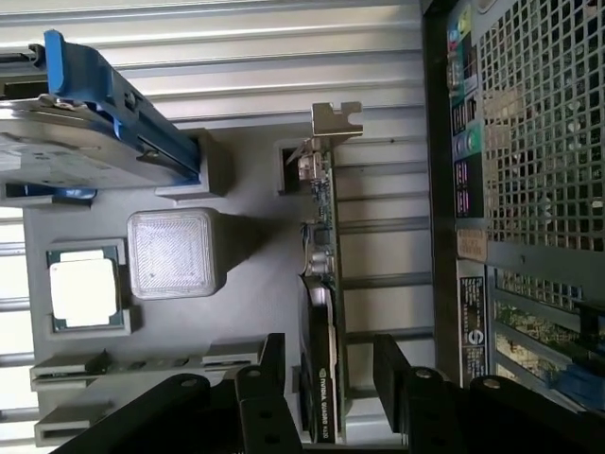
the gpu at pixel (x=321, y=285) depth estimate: 0.186 meters
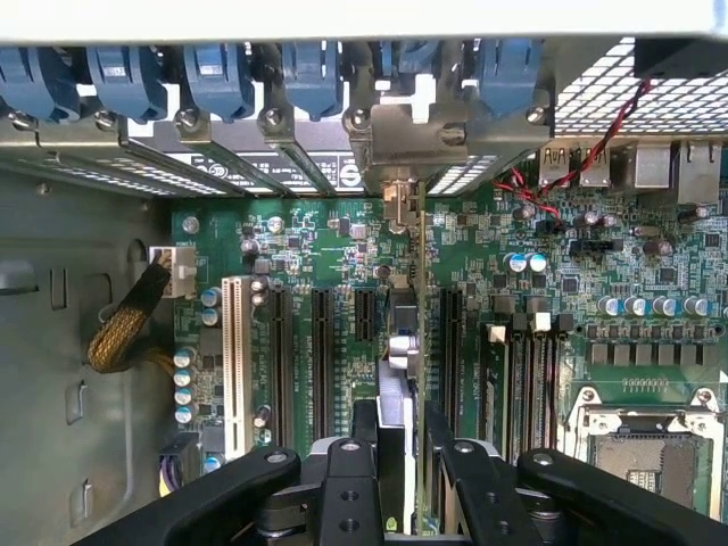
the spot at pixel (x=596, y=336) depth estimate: 0.215 meters
